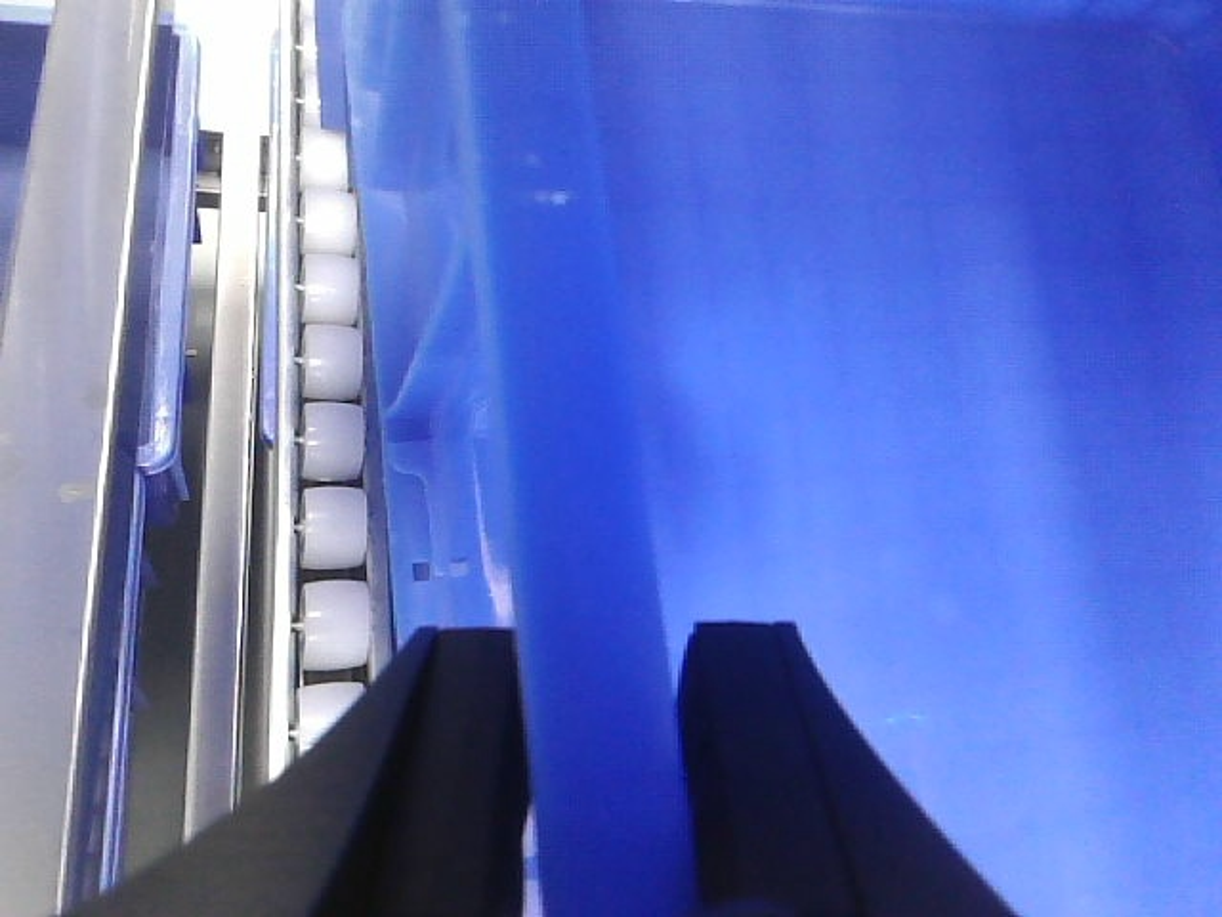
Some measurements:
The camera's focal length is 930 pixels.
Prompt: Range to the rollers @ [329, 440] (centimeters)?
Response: 34.6 centimeters

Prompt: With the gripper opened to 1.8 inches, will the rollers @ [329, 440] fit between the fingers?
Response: yes

